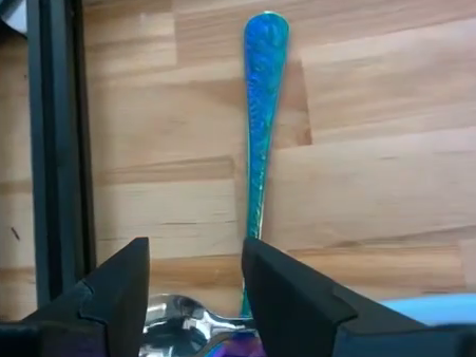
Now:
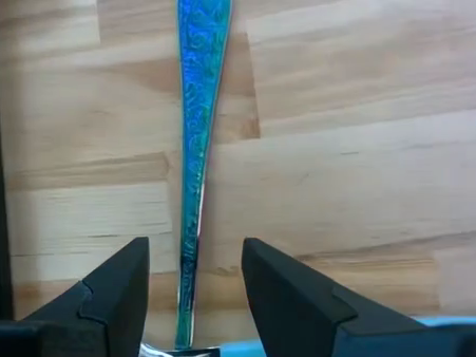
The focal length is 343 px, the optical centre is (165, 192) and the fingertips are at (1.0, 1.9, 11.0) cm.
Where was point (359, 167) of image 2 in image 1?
[396, 169]
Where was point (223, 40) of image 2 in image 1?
[281, 65]
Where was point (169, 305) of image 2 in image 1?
[235, 281]
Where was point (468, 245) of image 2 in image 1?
out of view
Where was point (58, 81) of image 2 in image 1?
[140, 95]
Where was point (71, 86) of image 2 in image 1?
[151, 99]
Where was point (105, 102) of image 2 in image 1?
[180, 113]
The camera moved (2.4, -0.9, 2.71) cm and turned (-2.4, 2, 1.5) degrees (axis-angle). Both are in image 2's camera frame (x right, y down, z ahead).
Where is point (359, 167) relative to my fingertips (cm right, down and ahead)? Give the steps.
In image 1: (396, 169)
Lens distortion: small, but the parallax is too slight for a reliable depth
Depth ≈ 11.3 cm
Right of the camera = (x - centre x) * depth / focal length = (359 - 165) * 11.3 / 343 = 6.4 cm
Down from the camera = (y - centre y) * depth / focal length = (167 - 192) * 11.3 / 343 = -0.8 cm
Offset = (right, down, depth) - fingertips = (6.4, -0.8, 11.3) - (1.0, 1.9, 11.0) = (5.4, -2.7, 0.3) cm
If I closed now, would that point be between the fingertips? no
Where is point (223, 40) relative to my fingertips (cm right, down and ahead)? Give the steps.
In image 1: (281, 65)
Lens distortion: small
With the camera's turn undone = (281, 65) rotated by (2.4, -2, -1.5) degrees = (266, 47)
Parallax in x = 266 - 223 = 43 px
Pixels from centre = 266 - 165 = 101 px
Depth = (focal length * move right - pixels from centre * move ahead) / parallax = (343 * 2.4 - 101 * 2.71) / 43 = (823.2 - 273.71) / 43 = 549.49 / 43 = 12.8 cm
Right of the camera = (x - centre x) * depth / focal length = (223 - 165) * 12.8 / 343 = 2.2 cm
Down from the camera = (y - centre y) * depth / focal length = (40 - 192) * 12.8 / 343 = -5.7 cm
Offset = (right, down, depth) - fingertips = (2.2, -5.7, 12.8) - (1.0, 1.9, 11.0) = (1.2, -7.6, 1.8) cm
If I closed now, would that point be between the fingertips? no
